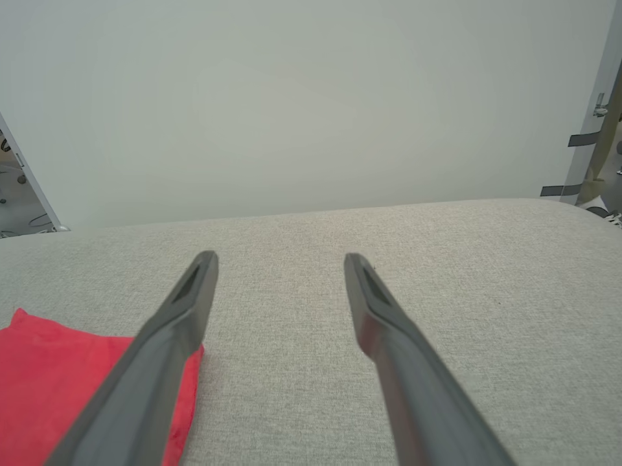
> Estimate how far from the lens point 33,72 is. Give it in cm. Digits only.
58.7
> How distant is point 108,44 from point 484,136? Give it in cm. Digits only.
71.1
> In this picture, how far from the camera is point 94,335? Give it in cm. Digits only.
26.6
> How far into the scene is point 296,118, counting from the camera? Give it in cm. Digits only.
59.7
